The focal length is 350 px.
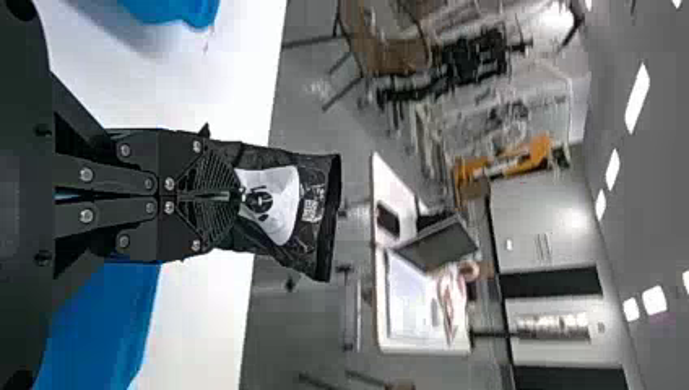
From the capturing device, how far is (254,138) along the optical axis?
0.53 metres

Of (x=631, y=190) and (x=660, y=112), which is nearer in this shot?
(x=660, y=112)

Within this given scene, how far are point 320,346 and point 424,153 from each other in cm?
311.6

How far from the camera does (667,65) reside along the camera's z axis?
12.409 ft

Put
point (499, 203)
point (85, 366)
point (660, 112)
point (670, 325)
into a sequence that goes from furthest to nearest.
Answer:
1. point (499, 203)
2. point (670, 325)
3. point (660, 112)
4. point (85, 366)

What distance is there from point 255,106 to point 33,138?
1.605ft

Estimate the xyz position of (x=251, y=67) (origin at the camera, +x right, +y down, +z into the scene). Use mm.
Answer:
(-156, -199, 555)

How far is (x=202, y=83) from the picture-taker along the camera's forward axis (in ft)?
1.50

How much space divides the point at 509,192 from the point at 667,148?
197.86 inches

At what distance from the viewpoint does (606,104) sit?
19.580 ft

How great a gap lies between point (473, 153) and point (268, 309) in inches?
196.74

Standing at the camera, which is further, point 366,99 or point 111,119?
point 366,99

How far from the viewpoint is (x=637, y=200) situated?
18.155 ft

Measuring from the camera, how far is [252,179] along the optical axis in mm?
210

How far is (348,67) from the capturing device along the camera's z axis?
2.92 metres

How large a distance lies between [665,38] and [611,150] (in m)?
3.06

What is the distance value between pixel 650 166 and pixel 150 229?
20.417ft

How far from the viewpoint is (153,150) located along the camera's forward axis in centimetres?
15.1

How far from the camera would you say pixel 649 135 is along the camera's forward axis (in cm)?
461.6

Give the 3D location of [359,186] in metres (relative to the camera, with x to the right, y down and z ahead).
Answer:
(0.076, -0.057, 2.728)

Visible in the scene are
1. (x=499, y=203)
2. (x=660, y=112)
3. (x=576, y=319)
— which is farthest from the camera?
(x=499, y=203)

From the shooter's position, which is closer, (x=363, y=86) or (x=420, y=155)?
(x=363, y=86)

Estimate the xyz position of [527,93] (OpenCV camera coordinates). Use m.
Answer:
(2.884, -1.629, 5.709)
